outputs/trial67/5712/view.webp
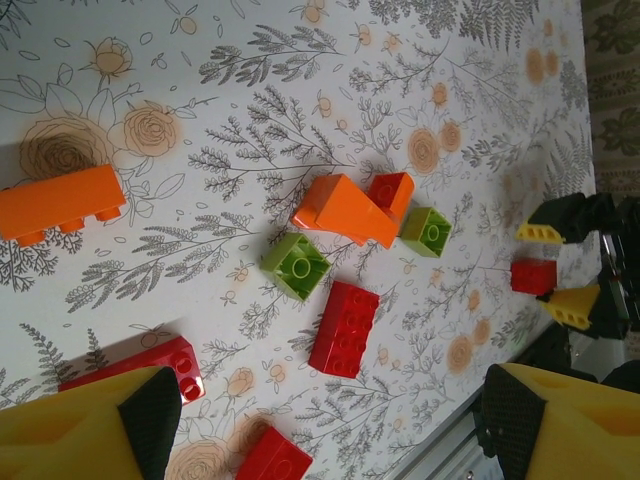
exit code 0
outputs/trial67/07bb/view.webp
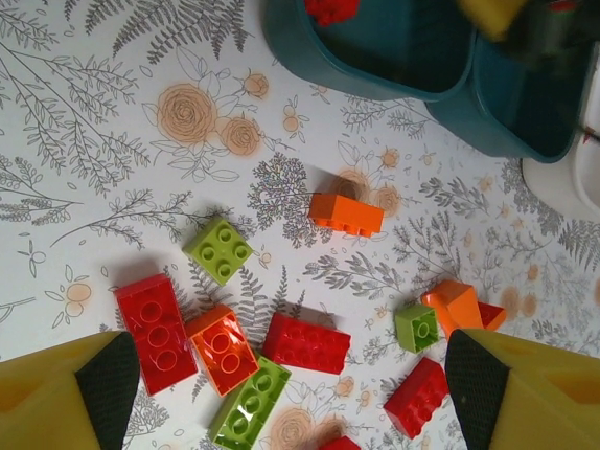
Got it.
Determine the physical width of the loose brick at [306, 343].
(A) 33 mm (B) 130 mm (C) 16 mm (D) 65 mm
A
